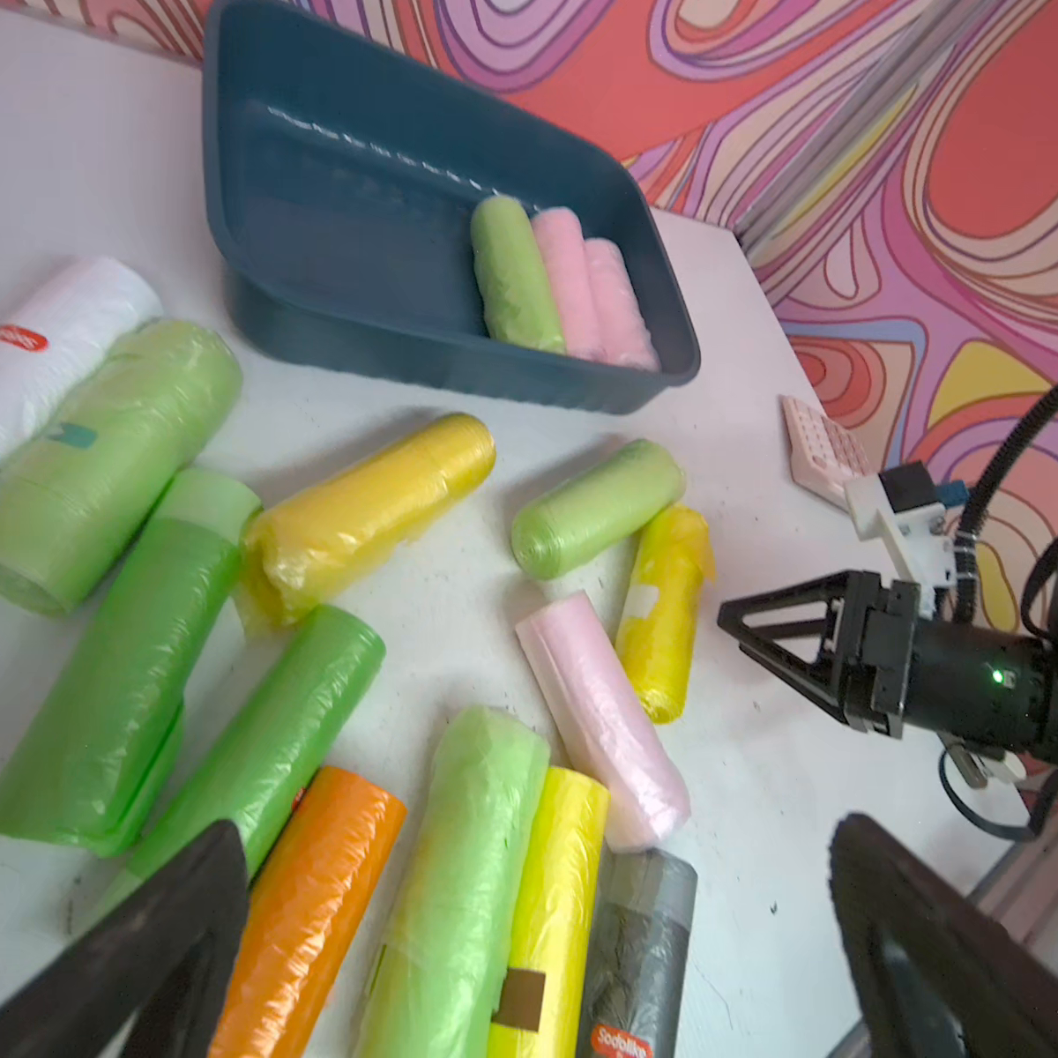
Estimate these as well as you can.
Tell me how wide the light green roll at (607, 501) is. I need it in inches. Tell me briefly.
Side to side, the width of the light green roll at (607, 501) is about 1.9 in.

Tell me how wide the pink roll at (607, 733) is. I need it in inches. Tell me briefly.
Side to side, the width of the pink roll at (607, 733) is about 1.9 in.

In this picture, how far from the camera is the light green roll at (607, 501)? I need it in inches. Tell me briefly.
The light green roll at (607, 501) lies at roughly 15.6 in from the camera.

